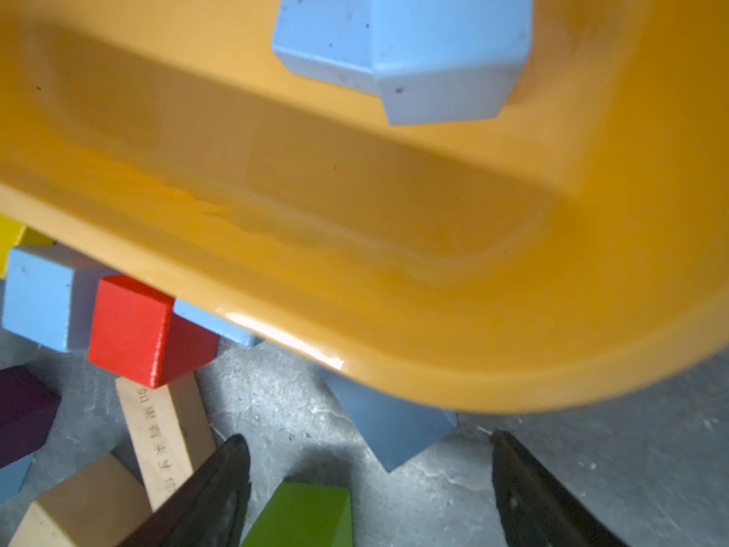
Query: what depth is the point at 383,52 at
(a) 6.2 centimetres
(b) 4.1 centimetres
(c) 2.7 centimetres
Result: (a)
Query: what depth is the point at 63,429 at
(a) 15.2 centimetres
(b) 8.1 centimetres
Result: (a)
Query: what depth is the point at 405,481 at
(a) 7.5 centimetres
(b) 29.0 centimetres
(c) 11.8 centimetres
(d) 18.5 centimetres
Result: (c)
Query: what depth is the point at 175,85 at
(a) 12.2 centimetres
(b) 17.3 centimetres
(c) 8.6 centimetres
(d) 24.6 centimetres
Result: (a)
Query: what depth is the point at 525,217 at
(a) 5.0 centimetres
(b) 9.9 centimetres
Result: (b)
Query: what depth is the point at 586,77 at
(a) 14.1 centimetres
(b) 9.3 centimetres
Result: (b)
